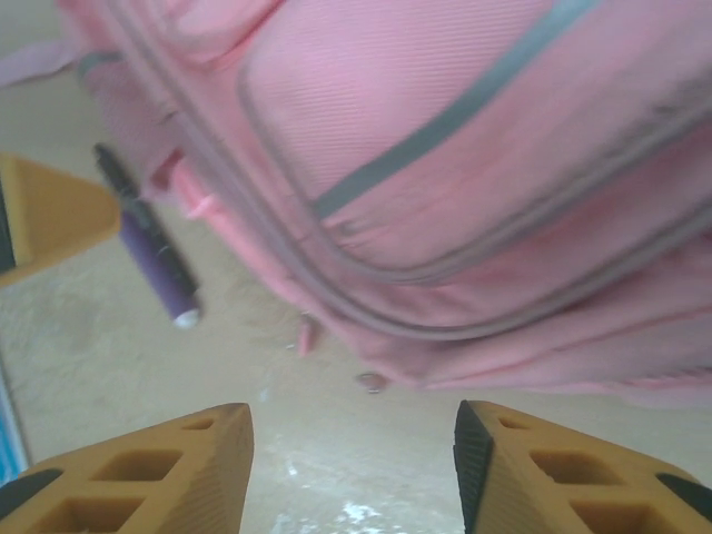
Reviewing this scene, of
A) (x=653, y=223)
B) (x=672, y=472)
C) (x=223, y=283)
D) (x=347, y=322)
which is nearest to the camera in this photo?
(x=672, y=472)

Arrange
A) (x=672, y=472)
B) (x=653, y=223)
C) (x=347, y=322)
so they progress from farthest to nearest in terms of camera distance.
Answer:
(x=347, y=322) → (x=653, y=223) → (x=672, y=472)

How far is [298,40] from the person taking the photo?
179 mm

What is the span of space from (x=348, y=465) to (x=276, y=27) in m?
0.219

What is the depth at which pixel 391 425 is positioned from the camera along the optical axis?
0.753 feet

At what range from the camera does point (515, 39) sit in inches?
5.82

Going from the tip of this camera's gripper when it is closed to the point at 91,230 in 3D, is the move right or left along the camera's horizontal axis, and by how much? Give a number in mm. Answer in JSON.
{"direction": "left", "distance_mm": 91}

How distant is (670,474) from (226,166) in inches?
7.45

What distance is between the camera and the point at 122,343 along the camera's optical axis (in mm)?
302

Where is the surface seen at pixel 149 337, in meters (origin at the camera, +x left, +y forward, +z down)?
(0.142, 0.294, 0.049)

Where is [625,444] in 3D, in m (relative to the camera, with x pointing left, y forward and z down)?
(-0.118, 0.189, 0.079)

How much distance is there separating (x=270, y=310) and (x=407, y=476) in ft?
0.392

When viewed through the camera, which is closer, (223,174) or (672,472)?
(672,472)

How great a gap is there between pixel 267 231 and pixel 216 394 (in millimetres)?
133

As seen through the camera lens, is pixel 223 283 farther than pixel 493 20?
Yes

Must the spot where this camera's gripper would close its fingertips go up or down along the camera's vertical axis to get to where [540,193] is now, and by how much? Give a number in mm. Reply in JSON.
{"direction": "up", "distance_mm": 60}

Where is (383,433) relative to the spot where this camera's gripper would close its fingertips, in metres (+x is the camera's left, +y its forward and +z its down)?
(-0.012, 0.137, 0.054)

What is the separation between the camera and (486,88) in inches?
5.88

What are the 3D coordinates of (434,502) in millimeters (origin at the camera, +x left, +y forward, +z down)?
(-38, 217, 119)

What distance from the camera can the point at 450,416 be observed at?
0.219 meters

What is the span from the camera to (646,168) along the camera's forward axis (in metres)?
0.139

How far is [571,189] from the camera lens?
0.469 ft

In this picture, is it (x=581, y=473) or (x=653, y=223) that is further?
(x=653, y=223)

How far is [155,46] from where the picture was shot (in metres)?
0.213

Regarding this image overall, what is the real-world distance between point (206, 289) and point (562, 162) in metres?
0.221

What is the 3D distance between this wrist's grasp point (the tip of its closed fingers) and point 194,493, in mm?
40
